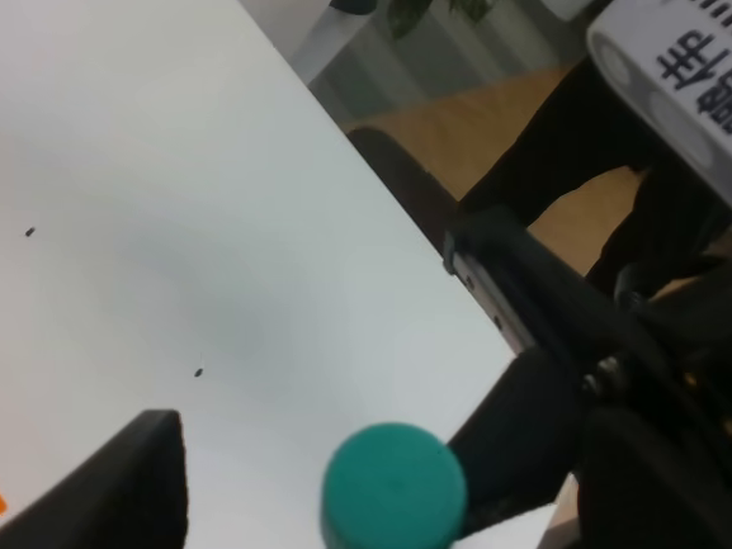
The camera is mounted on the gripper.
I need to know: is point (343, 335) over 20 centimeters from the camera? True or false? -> true
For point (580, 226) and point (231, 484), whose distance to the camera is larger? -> point (580, 226)
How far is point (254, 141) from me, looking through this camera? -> 62.3 centimeters
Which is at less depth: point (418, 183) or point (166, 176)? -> point (166, 176)
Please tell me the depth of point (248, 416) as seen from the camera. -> 46.5 centimeters
